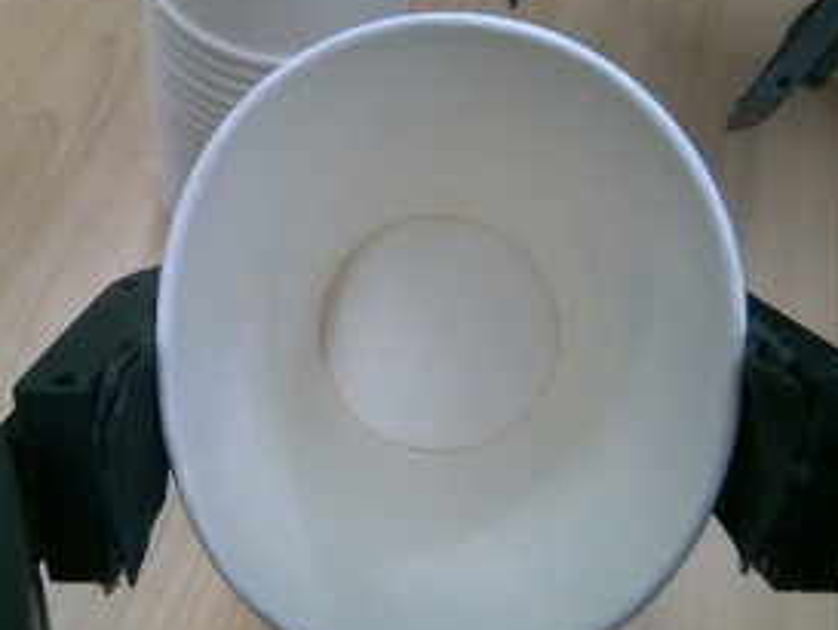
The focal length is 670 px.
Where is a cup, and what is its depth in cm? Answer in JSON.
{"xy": [449, 345], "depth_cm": 11.9}
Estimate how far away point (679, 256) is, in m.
0.09
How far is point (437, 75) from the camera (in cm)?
8.7
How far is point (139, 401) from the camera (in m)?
0.08
